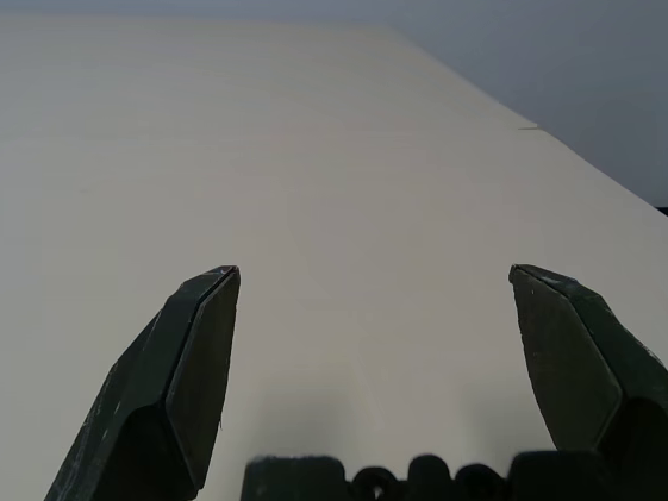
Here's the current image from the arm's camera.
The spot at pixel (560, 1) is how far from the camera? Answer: around 85.1cm
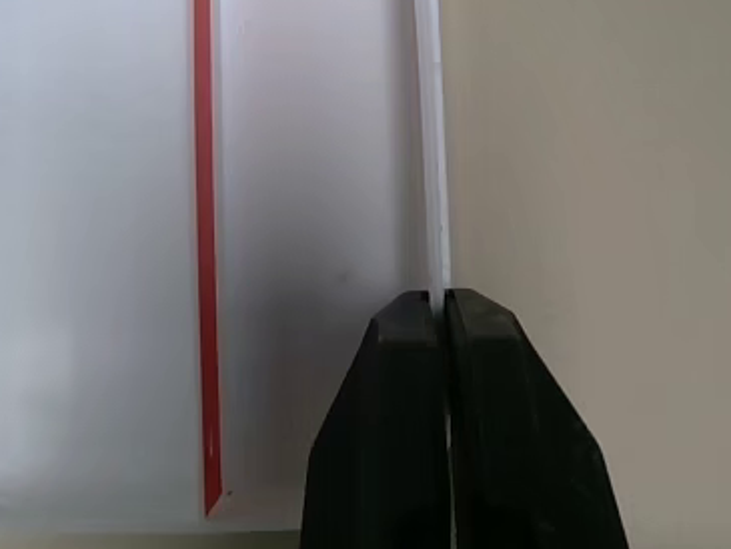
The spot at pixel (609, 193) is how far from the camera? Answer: around 12.9cm
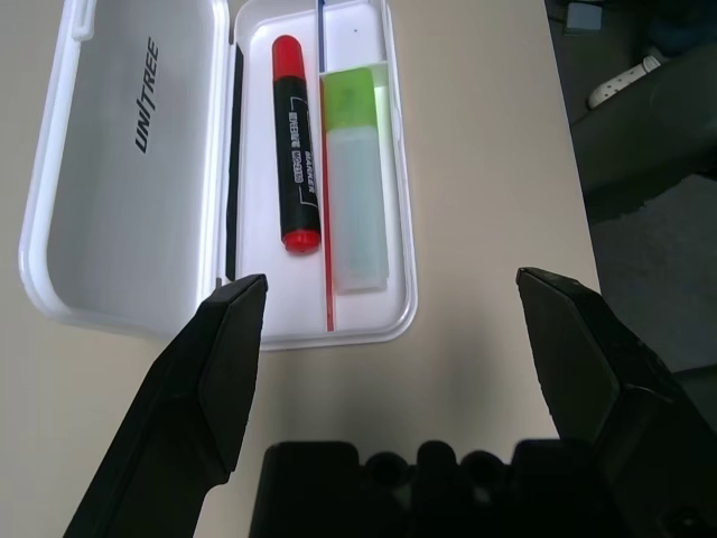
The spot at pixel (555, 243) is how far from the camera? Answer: around 19.0cm
